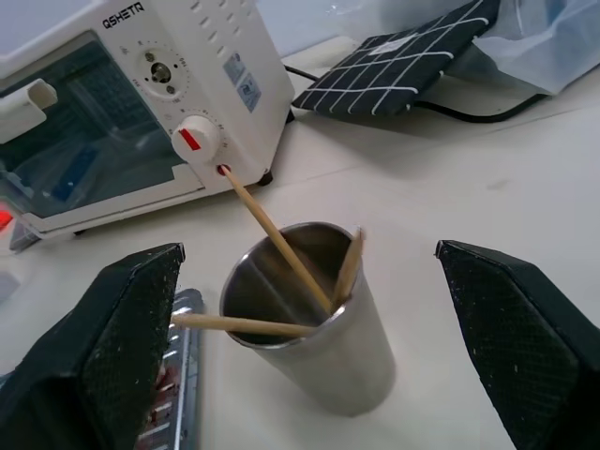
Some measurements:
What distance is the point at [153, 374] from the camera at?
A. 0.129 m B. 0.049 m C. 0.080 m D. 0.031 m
C
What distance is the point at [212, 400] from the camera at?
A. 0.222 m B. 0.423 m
A
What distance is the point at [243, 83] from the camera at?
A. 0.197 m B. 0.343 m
B
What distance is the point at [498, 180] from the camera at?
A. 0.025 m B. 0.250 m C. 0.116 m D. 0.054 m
B
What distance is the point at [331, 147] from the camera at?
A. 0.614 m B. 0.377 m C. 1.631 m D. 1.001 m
B
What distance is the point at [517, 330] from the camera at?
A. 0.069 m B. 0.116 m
A
